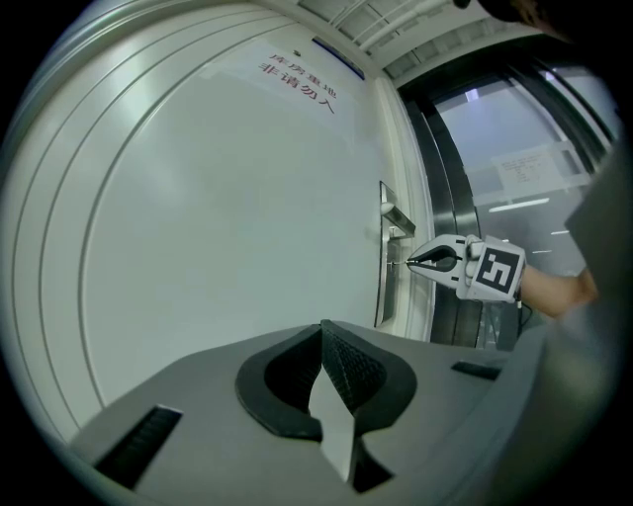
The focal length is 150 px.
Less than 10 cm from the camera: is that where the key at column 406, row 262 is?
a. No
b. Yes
a

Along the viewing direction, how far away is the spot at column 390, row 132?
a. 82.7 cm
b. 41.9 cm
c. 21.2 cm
b

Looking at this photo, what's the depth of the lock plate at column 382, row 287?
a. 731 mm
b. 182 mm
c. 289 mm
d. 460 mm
c

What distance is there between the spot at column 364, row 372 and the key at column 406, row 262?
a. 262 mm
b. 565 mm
a

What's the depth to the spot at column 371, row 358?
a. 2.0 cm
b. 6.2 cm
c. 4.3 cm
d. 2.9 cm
b

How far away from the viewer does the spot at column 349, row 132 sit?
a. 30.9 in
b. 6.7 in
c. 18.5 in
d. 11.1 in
d

